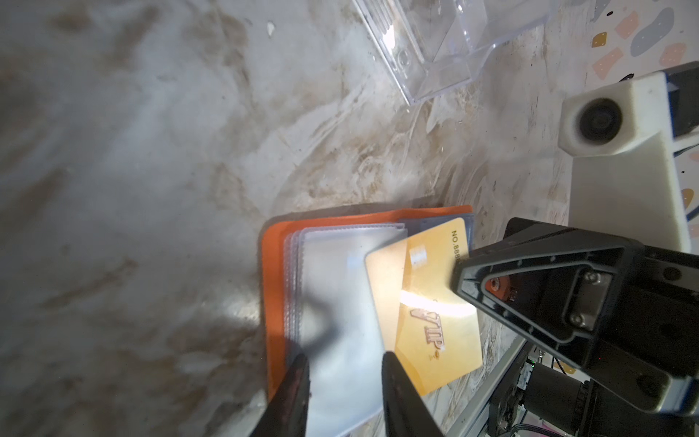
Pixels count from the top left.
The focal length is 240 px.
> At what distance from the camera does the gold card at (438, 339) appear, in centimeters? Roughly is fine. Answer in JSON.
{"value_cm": 13}
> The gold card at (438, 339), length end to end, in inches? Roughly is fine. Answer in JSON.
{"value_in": 3}
